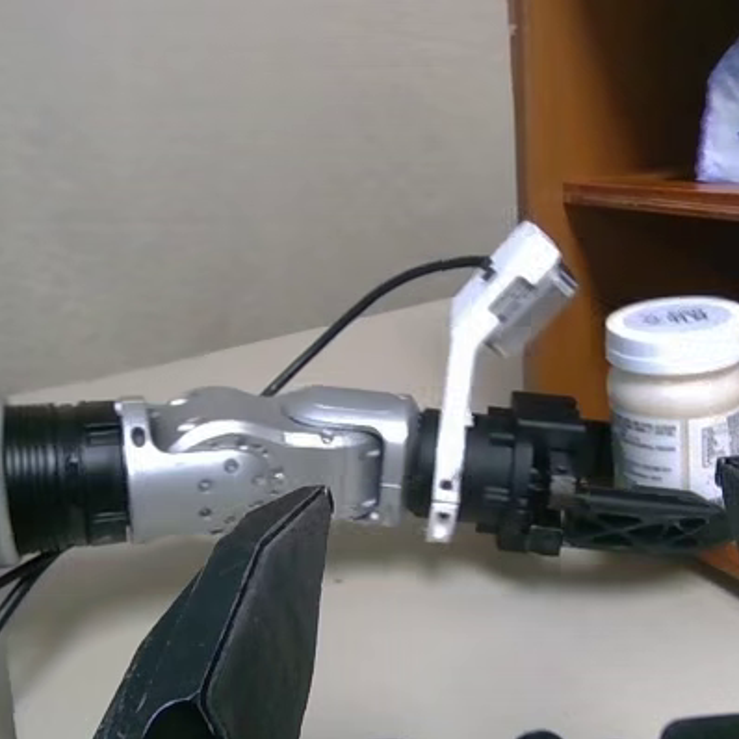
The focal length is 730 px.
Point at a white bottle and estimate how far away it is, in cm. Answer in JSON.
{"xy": [678, 351], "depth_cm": 26.5}
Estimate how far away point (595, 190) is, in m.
0.313
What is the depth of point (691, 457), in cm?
27.7
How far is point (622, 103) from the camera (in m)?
0.352
